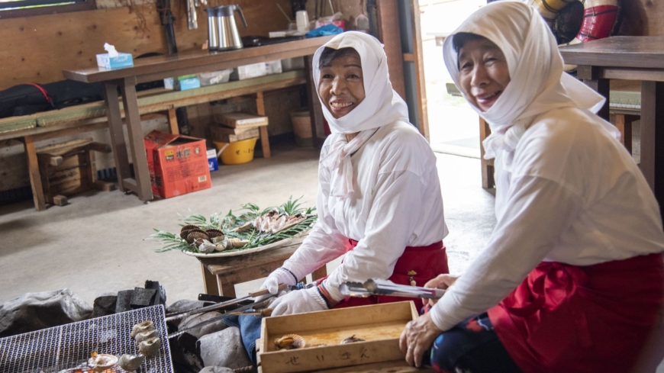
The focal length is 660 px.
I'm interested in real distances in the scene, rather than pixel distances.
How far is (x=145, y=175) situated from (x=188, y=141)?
51cm

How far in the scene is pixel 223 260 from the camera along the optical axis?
2535 mm

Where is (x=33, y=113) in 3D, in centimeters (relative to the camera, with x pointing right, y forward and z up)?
(-241, 531, 59)

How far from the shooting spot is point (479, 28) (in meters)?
1.59

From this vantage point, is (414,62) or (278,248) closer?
(278,248)

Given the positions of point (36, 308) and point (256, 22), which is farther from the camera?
point (256, 22)

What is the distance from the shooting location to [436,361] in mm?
1575

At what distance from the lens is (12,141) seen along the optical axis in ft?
18.6

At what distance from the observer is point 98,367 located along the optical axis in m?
2.03

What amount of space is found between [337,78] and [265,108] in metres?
5.05

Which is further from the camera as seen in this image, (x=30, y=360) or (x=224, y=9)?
(x=224, y=9)

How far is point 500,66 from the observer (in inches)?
63.4

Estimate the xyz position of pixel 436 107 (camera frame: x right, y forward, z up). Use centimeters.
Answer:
(126, 795, 95)

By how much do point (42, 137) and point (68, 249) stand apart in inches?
64.6

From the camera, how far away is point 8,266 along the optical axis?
13.7 ft

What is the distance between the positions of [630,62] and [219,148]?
4348 millimetres

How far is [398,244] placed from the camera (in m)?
1.95

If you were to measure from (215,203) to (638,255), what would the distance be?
399 centimetres

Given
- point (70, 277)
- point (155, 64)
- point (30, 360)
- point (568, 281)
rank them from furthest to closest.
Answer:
point (155, 64) → point (70, 277) → point (30, 360) → point (568, 281)

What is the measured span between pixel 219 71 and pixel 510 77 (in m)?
4.78

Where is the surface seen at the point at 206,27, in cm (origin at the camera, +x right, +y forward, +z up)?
(-129, 675, 163)

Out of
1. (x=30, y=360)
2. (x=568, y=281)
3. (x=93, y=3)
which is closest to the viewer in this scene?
(x=568, y=281)

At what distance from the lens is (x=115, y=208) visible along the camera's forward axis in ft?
17.3
